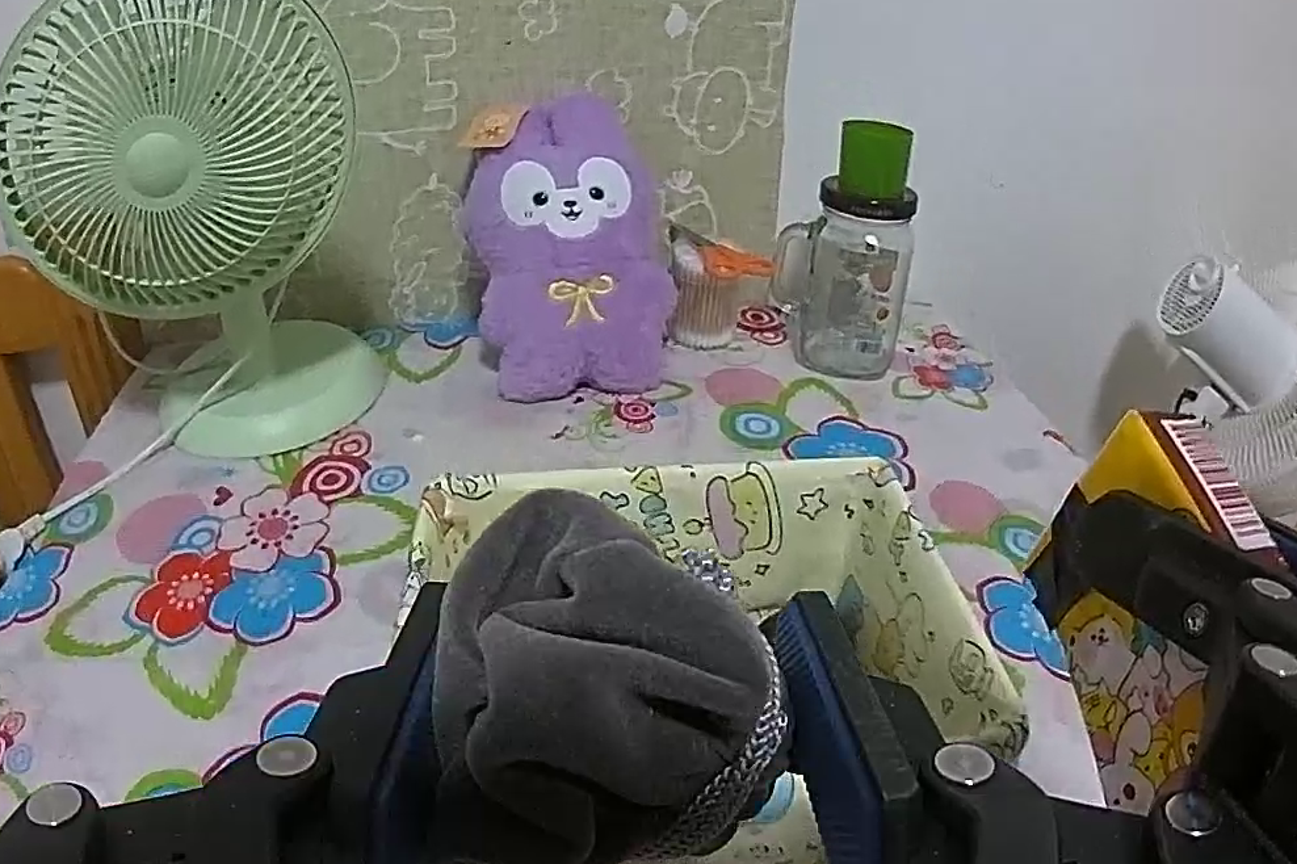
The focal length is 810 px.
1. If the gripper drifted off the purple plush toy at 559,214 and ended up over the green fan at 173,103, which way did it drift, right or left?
left
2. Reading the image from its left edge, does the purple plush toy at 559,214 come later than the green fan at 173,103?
yes
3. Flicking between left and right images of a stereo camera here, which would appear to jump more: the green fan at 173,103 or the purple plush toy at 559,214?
the green fan
